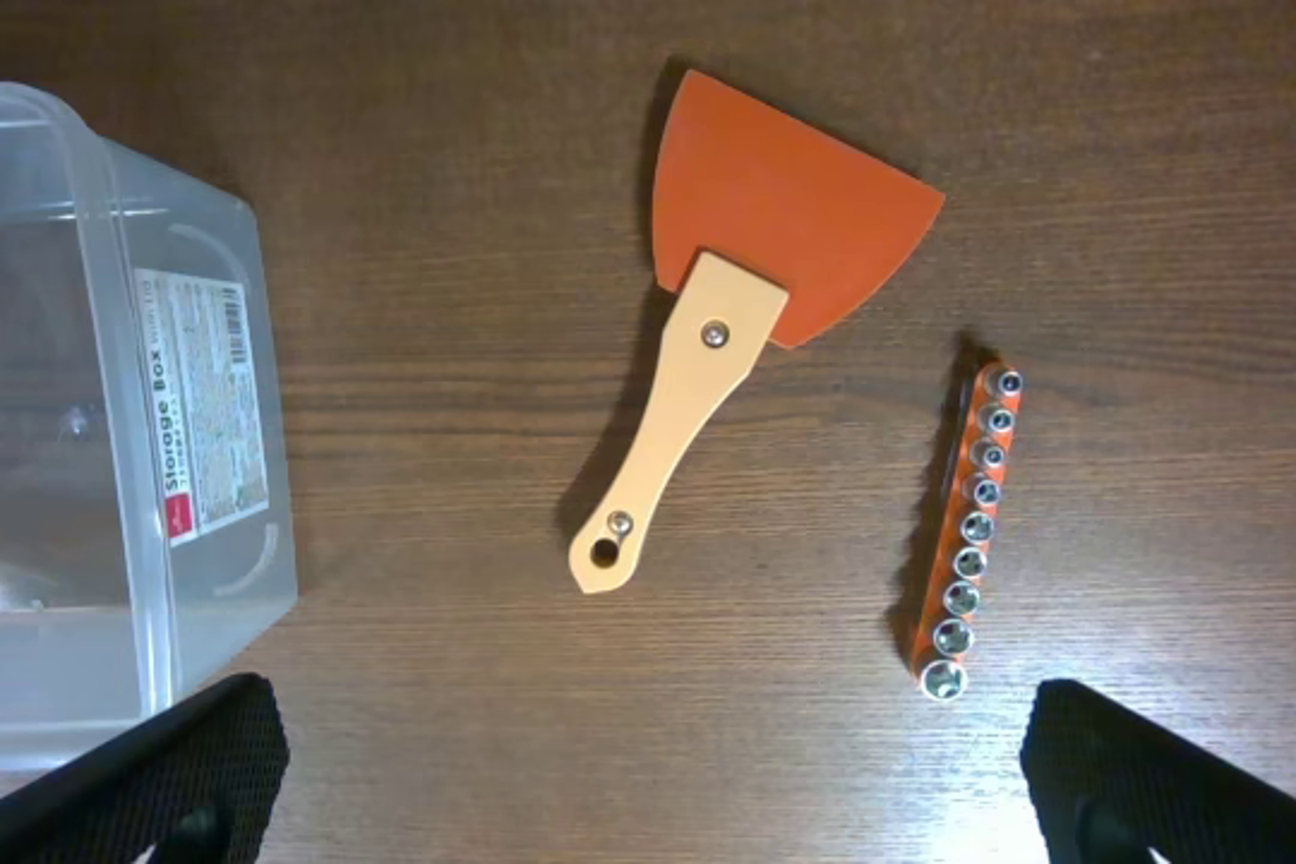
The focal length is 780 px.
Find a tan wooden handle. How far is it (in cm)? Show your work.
Location: (730, 303)
Opposite edges: (586, 592), (746, 272)
Apparent size = √((746 - 586)² + (592 - 272)²) = 358 px
Real size ≈ 12.9 cm
Depth = focal length · real size / apparent size = 780 · 12.9 / 358 = 28.1 cm
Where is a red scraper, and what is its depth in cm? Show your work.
Location: (793, 219)
Opposite edges: (586, 592), (817, 131)
Apparent size = √((817 - 586)² + (592 - 131)²) = 516 px
Real size ≈ 18.3 cm
Depth = focal length · real size / apparent size = 780 · 18.3 / 516 = 27.7 cm
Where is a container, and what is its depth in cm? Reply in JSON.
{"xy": [90, 550], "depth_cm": 31.8}
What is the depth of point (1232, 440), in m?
0.28
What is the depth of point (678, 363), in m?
0.28
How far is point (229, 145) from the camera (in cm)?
29.8
